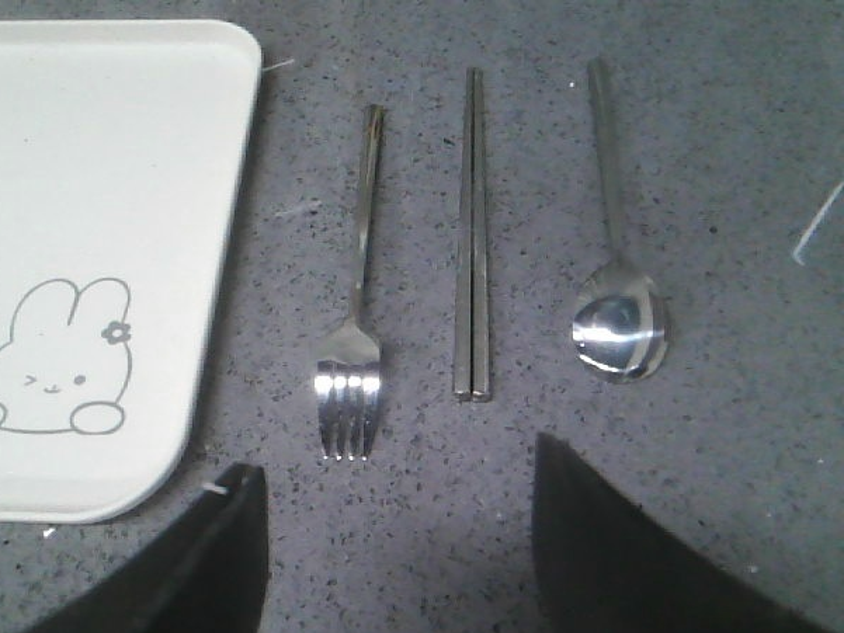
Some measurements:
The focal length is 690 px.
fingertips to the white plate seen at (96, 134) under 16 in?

Yes

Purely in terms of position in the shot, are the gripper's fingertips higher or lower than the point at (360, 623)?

Higher

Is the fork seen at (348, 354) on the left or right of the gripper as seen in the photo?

Left

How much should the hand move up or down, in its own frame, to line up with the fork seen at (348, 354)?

Down 1.5 in

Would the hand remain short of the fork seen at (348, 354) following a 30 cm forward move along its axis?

No

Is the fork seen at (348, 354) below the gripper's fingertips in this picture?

No

